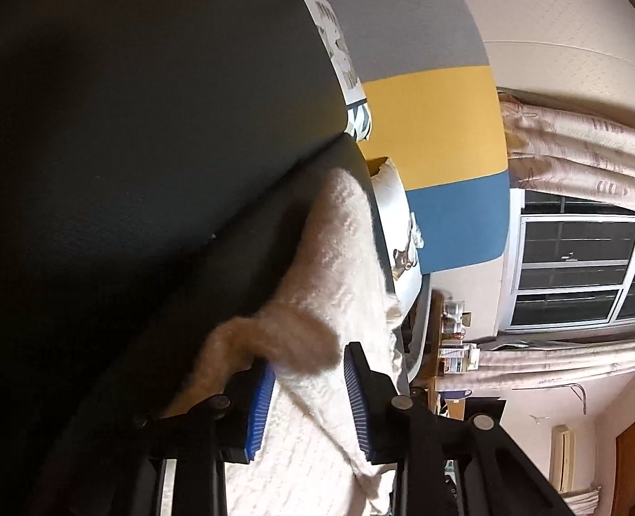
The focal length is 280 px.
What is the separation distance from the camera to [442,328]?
4.370 feet

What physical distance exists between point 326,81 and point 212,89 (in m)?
0.187

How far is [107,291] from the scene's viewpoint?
74mm

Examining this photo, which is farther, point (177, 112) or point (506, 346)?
point (506, 346)

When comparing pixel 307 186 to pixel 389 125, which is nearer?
pixel 307 186

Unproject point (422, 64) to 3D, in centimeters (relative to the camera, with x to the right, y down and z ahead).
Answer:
(31.5, -58.3, 64.0)

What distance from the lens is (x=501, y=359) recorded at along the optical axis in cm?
139.5

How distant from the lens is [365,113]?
63.6 centimetres

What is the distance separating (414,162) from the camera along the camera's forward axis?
2.699ft

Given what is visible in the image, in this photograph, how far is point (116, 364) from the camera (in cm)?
7.1

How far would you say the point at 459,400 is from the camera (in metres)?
1.861

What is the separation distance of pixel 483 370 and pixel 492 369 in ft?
0.220

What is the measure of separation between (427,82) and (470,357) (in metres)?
1.417

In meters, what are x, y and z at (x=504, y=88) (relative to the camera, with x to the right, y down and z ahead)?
(0.730, -0.675, 0.751)

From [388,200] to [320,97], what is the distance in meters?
0.554

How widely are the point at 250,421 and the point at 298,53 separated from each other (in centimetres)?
27.5

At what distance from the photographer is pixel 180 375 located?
92mm

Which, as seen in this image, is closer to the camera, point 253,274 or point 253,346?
point 253,346

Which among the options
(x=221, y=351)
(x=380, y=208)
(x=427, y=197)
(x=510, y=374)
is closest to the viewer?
(x=221, y=351)

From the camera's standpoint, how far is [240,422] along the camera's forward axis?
0.067 metres

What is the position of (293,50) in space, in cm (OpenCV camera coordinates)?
(-1.9, -18.9, 20.0)

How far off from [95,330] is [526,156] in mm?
1205

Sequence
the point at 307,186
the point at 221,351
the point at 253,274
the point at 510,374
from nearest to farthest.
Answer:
the point at 221,351 < the point at 253,274 < the point at 307,186 < the point at 510,374
